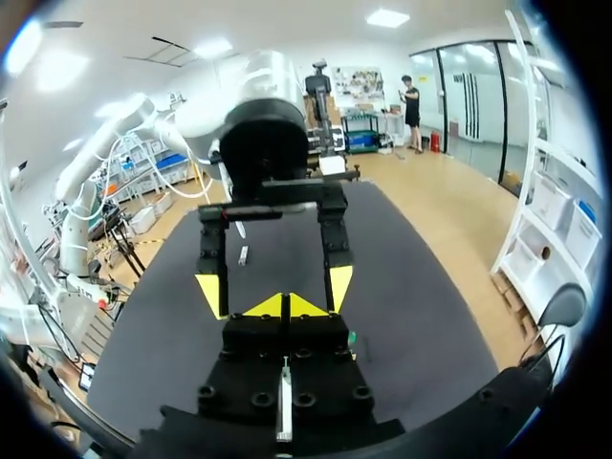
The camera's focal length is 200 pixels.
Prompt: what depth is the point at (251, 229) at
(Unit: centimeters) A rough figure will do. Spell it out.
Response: Fifty-one centimetres.

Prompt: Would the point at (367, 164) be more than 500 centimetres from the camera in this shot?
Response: No.

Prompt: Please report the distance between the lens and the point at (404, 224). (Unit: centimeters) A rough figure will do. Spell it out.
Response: Forty-one centimetres.

